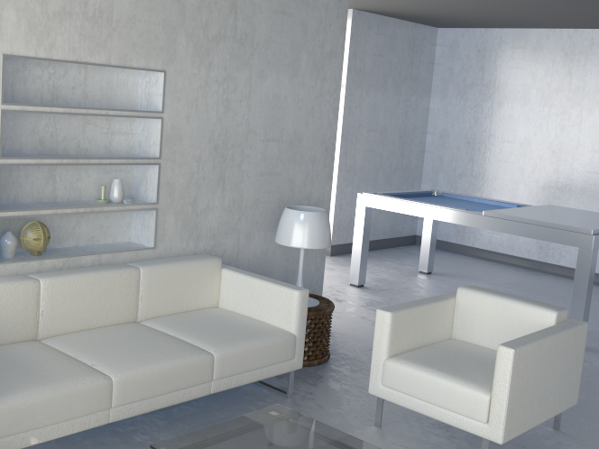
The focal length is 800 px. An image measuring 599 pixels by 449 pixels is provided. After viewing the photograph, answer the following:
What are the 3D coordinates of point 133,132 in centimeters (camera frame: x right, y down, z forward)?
(-93, -52, 450)

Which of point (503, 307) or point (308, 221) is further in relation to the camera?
point (308, 221)

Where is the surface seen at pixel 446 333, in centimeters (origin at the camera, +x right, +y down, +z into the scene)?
(79, 58, 431)

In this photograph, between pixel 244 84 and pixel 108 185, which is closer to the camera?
pixel 108 185

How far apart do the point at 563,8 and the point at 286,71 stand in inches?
113

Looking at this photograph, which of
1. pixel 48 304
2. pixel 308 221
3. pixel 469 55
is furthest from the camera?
pixel 469 55

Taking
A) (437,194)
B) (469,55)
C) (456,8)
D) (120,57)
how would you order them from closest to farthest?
(120,57)
(456,8)
(437,194)
(469,55)

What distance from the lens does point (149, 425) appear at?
12.5 feet

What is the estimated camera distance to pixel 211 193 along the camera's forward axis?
4.73 meters

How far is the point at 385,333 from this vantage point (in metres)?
3.92

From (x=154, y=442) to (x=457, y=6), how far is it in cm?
494

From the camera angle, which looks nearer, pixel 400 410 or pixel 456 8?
pixel 400 410

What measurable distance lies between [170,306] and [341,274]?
330cm

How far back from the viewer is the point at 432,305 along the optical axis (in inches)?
164

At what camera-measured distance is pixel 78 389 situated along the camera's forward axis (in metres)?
3.25

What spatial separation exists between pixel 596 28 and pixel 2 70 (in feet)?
19.8

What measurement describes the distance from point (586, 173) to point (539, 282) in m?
1.20

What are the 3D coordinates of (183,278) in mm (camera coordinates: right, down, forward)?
(-631, 292, 4355)

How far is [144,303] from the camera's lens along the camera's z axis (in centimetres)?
420

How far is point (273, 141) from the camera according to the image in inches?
198

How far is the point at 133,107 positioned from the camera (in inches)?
176

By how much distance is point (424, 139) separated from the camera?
9189 mm

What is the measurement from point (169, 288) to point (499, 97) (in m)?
5.41
